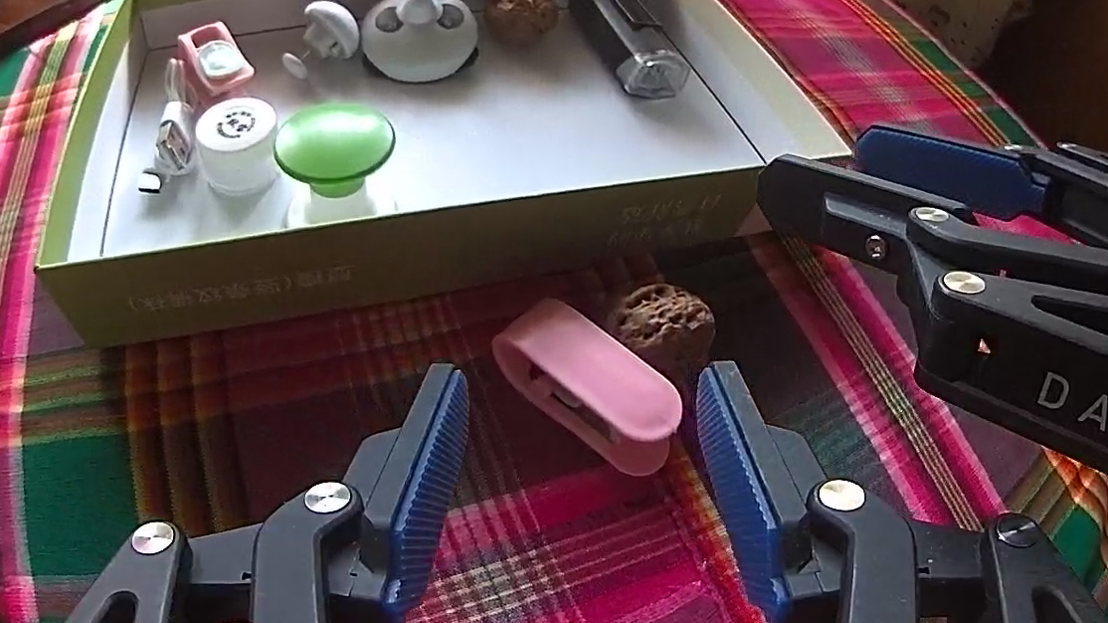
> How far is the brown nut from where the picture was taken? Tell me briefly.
143 mm from the camera.
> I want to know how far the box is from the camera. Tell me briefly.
It's roughly 150 mm from the lens.
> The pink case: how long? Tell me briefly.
I'd say 46 mm.
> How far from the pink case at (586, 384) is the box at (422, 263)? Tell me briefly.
Straight line: 51 mm.
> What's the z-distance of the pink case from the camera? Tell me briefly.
The pink case sits about 133 mm away.
